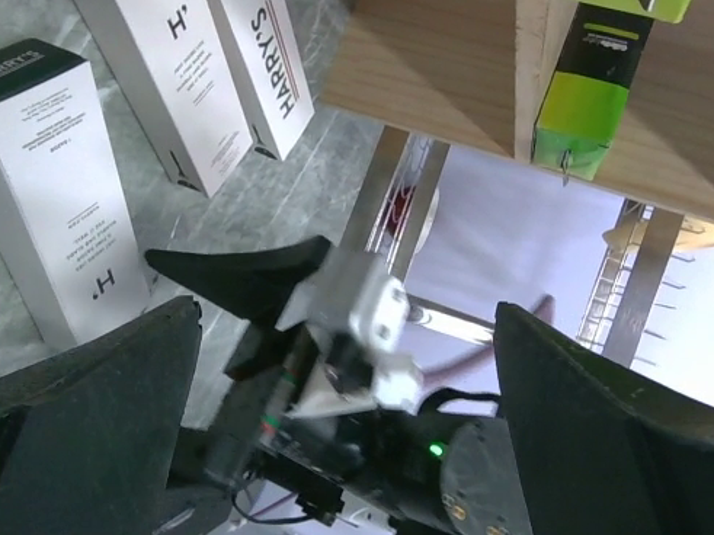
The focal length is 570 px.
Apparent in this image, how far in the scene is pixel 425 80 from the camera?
54.1cm

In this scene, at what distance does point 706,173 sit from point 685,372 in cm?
55.4

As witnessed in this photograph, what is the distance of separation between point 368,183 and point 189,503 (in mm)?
391

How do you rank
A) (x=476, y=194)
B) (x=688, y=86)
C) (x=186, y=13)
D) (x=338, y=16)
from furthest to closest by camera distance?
(x=476, y=194) > (x=338, y=16) > (x=688, y=86) > (x=186, y=13)

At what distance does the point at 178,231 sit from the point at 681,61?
0.444 metres

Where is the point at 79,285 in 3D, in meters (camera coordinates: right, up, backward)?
(-0.147, -0.009, -0.304)

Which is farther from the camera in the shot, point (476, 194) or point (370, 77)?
point (476, 194)

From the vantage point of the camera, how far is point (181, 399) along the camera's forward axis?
0.137 meters

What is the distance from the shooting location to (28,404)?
8.0cm

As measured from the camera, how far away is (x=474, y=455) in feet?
0.854

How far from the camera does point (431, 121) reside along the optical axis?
1.761ft

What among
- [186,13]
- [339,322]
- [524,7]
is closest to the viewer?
[339,322]

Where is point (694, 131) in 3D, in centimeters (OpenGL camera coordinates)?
(28.6, 11.5, -46.9)

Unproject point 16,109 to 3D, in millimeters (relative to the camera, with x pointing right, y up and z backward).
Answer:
(-140, 65, -233)

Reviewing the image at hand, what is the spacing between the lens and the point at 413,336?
1021mm

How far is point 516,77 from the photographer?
0.333 m

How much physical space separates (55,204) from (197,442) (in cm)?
13.0

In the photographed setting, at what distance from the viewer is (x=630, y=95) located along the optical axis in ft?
1.591

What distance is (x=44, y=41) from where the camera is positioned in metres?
0.257

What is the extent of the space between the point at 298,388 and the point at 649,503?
217 millimetres

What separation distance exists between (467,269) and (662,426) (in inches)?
37.29

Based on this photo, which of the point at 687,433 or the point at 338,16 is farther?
the point at 338,16

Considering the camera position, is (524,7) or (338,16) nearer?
(524,7)
